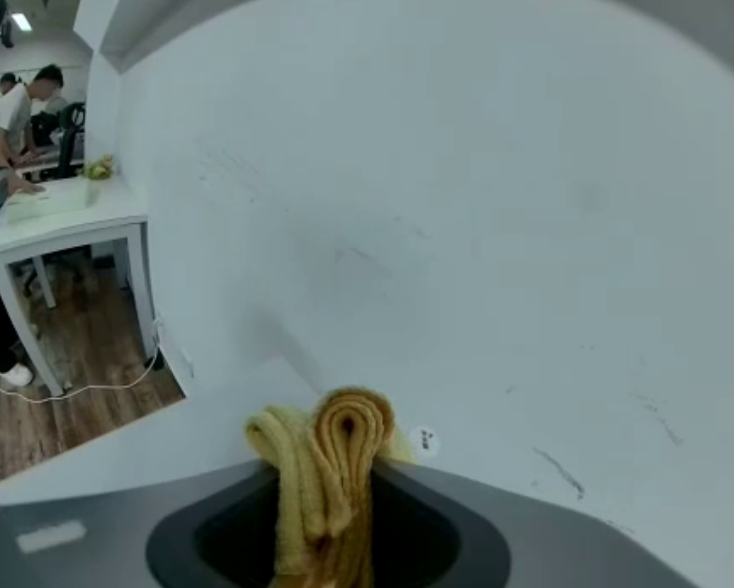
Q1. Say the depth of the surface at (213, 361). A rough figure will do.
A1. 54 cm

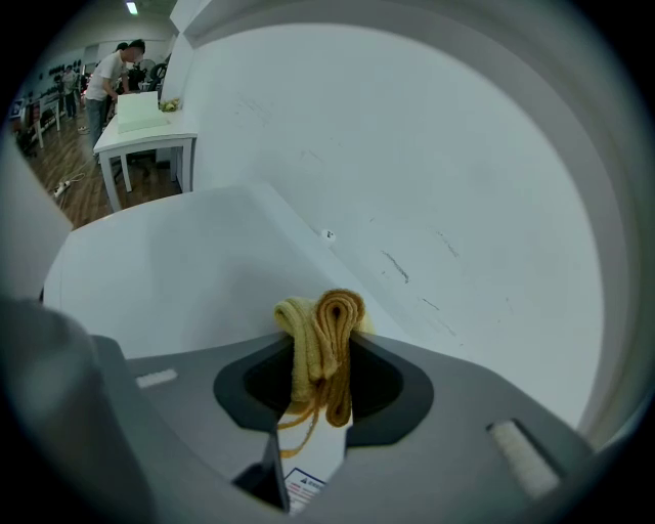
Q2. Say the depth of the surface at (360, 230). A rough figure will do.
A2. 30 cm

